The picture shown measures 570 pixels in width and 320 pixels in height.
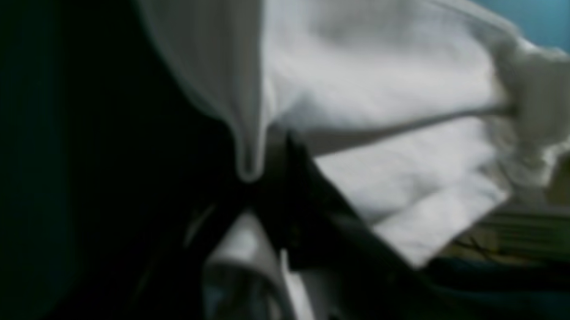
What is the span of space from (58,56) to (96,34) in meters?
0.013

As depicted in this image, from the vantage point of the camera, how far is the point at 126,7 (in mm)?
101

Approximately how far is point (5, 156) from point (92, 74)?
1.26 inches

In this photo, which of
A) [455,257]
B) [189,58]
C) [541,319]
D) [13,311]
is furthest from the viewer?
[455,257]

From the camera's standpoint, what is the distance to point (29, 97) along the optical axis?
0.084 meters

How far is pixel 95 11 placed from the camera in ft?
0.315

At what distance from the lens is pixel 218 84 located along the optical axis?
0.360 ft

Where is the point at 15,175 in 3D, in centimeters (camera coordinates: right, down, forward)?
(-6.9, 0.4, 8.1)

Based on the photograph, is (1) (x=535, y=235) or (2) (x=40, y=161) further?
(1) (x=535, y=235)

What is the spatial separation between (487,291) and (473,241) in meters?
0.146

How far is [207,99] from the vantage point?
109mm

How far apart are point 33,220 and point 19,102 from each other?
3.1 centimetres

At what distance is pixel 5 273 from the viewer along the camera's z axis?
0.079m

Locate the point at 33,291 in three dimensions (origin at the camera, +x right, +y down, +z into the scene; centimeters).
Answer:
(-6.8, 3.6, 8.3)

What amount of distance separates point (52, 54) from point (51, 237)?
50 millimetres

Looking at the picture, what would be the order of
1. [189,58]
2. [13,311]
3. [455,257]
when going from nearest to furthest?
[13,311] < [189,58] < [455,257]

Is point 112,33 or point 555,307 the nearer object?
point 112,33

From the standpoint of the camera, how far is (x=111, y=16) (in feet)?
0.325

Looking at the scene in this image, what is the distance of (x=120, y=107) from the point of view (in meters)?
0.100

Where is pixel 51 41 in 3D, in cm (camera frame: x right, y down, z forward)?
(-6.3, -3.2, 8.8)

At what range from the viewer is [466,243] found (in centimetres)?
99.0

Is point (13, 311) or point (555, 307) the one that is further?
point (555, 307)
